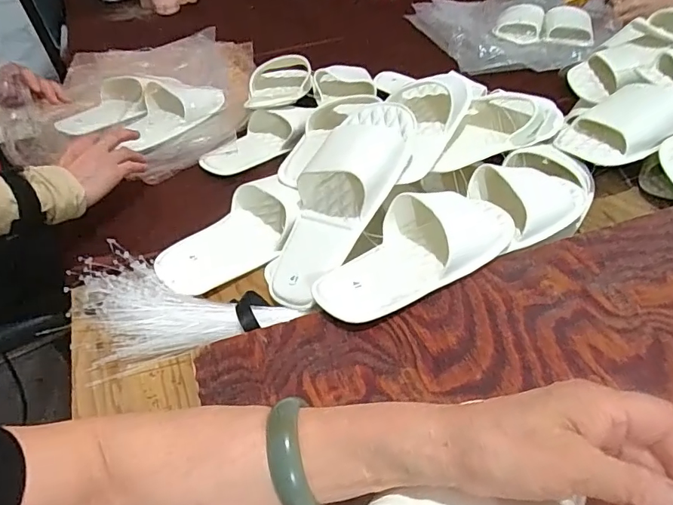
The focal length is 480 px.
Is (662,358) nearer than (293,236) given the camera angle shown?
Yes

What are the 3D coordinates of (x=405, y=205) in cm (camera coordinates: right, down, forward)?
(7.3, -4.9, 50.7)

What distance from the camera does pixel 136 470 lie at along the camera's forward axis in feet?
0.91

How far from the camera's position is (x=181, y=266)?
0.52 metres

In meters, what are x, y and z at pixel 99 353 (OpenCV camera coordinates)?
(-0.224, 0.096, 0.449)

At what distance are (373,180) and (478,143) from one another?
21.5cm

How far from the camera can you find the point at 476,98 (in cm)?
63.2

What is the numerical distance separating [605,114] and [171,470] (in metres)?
0.66

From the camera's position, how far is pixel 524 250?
0.49 meters

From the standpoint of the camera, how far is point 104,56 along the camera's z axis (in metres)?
0.94

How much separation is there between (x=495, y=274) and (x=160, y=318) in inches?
12.77

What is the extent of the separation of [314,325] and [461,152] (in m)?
0.31

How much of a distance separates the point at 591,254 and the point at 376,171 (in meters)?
0.23

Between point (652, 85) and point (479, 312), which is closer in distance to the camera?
point (479, 312)

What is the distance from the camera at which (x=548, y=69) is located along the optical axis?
36.14 inches

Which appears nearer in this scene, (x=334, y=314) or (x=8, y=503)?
(x=8, y=503)

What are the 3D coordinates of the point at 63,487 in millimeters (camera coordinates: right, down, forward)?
(-150, 129, 262)

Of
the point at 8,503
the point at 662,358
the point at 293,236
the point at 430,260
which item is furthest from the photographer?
the point at 293,236

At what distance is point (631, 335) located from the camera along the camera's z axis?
40.7 cm

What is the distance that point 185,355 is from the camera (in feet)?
1.47

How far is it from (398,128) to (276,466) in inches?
14.25

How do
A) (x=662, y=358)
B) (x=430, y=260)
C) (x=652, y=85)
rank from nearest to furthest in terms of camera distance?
(x=662, y=358) → (x=430, y=260) → (x=652, y=85)

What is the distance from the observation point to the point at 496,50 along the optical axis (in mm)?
947
